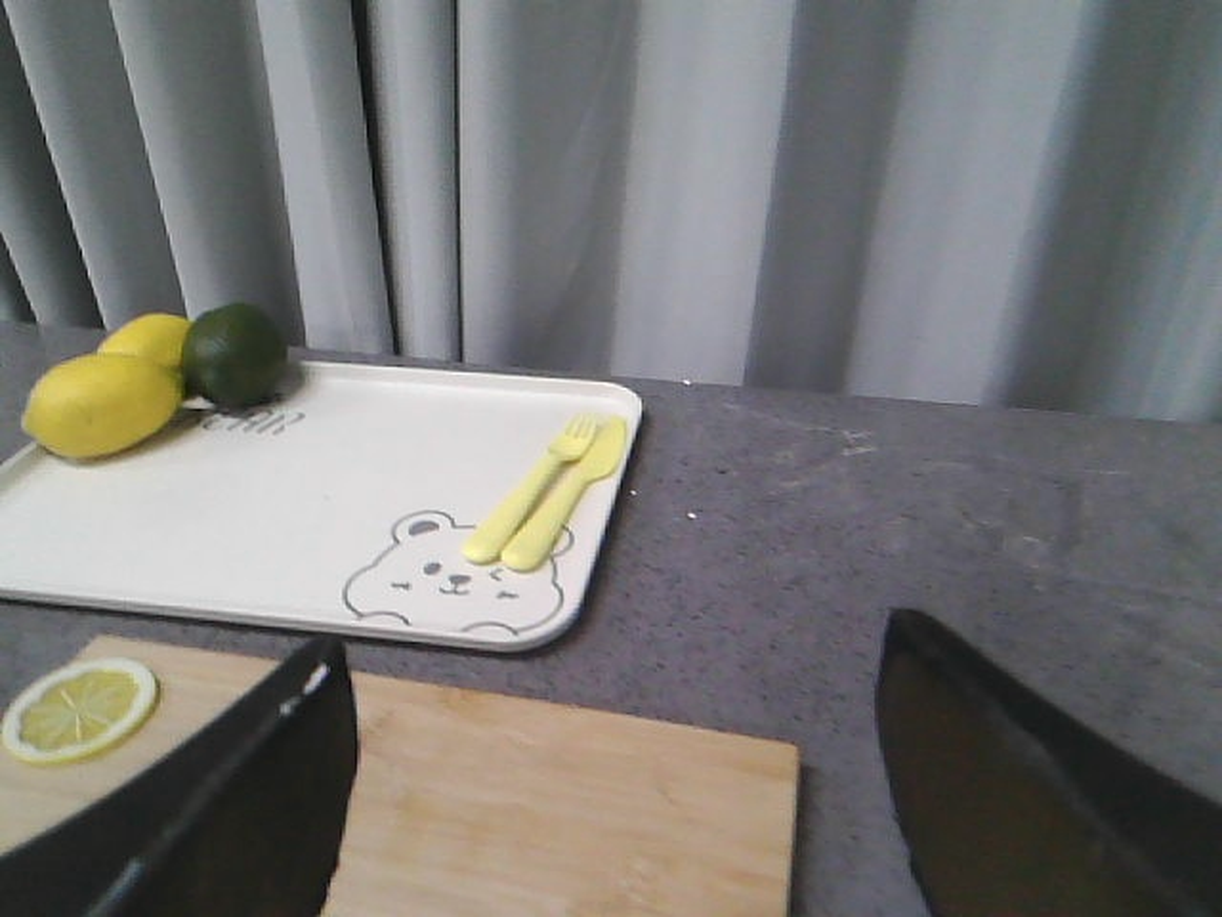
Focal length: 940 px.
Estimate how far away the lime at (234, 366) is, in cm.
64.8
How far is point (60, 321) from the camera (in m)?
0.814
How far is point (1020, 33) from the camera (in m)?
0.561
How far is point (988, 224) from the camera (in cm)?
62.2
